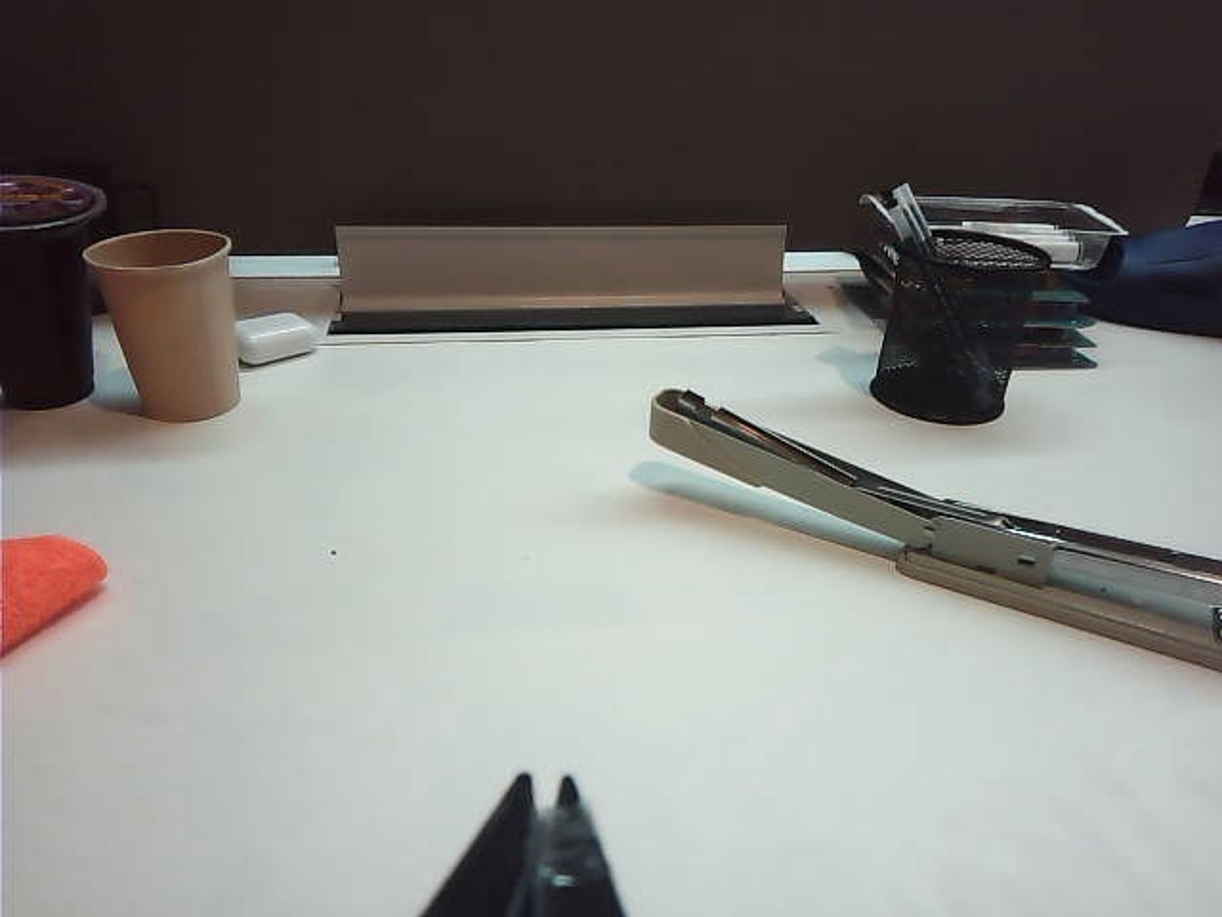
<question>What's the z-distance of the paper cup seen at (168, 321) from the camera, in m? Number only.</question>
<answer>0.477</answer>
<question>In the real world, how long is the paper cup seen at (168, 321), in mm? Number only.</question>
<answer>112</answer>
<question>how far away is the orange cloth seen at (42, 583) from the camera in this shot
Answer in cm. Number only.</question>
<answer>33.9</answer>
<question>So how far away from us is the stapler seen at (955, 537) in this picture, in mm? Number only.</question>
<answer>384</answer>
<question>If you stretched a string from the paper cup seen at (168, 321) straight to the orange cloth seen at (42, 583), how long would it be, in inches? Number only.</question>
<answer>7.4</answer>
